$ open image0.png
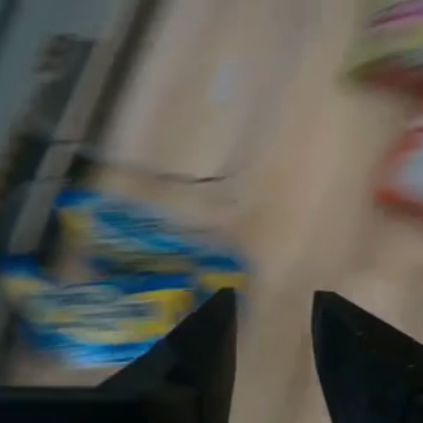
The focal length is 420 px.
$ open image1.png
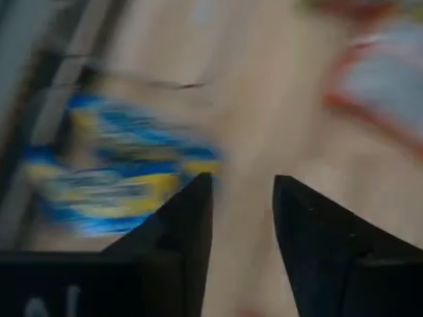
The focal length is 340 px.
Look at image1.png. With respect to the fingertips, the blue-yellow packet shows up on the left side of the frame.
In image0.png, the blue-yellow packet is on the left.
